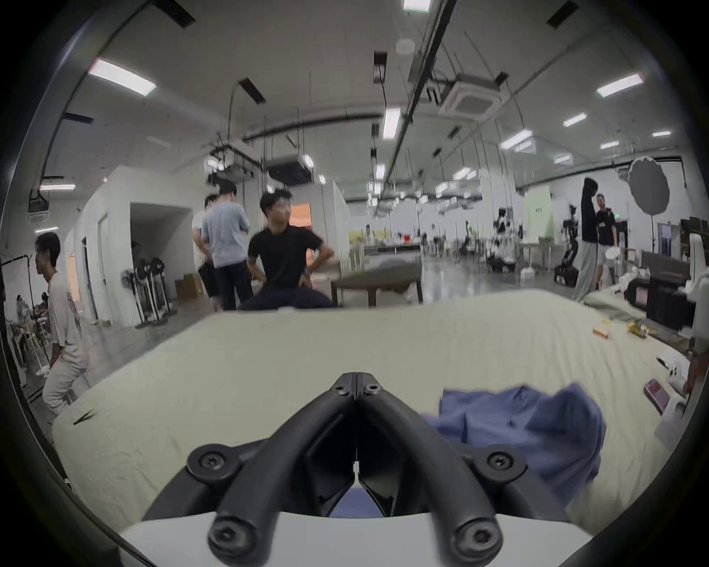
### Could you estimate how far point column 201, row 312 is from the camera? (in metres) Reply in plain English.
Point column 201, row 312 appears at a camera distance of 3.06m.

### How far off is point column 466, row 343 from whoever took this picture? (in metres) Reply in plain English.
By my estimate, point column 466, row 343 is 0.57m from the camera.

### Which is farther away in this picture, point column 218, row 156 or point column 354, row 150? Reply in plain English.
Between point column 218, row 156 and point column 354, row 150, the greater distance from the camera belongs to point column 354, row 150.

### how far away is point column 244, row 258 from the camera in this shot
(in metres) Reply in plain English.
By my estimate, point column 244, row 258 is 1.89m from the camera.

### Point column 399, row 217: more than 10m from the lens or not?
Nope.

### Point column 503, row 266 — depth? (in metres) Reply in plain English.
The distance between the lens and point column 503, row 266 is 4.04m.

